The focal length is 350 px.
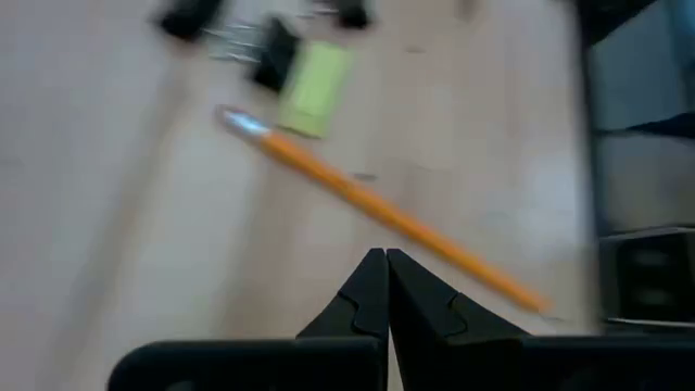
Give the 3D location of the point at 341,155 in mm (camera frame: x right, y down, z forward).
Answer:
(-4, -21, 167)

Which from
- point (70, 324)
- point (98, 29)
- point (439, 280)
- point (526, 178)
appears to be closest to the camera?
point (439, 280)

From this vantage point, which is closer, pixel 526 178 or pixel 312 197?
pixel 312 197

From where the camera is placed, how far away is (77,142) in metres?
0.14

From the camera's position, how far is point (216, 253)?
0.454ft

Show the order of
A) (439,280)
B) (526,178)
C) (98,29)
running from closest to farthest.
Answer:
(439,280) < (98,29) < (526,178)

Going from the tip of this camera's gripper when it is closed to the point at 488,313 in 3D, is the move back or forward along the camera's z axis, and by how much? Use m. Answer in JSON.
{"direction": "back", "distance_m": 0.044}

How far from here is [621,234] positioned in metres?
0.18

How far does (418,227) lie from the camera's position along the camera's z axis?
16.5 centimetres

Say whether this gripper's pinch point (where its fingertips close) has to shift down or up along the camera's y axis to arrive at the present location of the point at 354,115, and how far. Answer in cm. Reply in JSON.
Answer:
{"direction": "up", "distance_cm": 6.1}

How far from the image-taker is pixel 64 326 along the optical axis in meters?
0.12

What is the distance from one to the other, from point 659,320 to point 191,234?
0.661 feet

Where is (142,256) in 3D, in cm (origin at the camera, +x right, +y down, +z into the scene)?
(-7.8, 2.2, 13.1)

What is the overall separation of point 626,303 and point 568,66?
0.514 ft

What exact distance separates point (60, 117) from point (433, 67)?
0.586 ft

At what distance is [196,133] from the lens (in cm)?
15.0

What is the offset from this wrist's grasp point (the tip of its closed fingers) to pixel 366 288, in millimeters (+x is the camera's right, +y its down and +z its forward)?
(-7, 0, -33)

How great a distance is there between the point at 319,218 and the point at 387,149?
50mm

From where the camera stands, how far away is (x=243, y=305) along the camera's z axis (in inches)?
5.35

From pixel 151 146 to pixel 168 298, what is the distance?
2.43 inches

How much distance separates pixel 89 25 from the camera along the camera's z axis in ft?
0.49

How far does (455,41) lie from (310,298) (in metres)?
0.17

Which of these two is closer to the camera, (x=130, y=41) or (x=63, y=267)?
(x=63, y=267)

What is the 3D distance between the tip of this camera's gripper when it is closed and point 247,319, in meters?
0.06

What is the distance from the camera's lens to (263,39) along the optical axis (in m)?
0.17

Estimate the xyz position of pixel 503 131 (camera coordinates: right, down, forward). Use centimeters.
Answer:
(8.8, -3.9, 20.1)

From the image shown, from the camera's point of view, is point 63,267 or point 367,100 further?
point 367,100
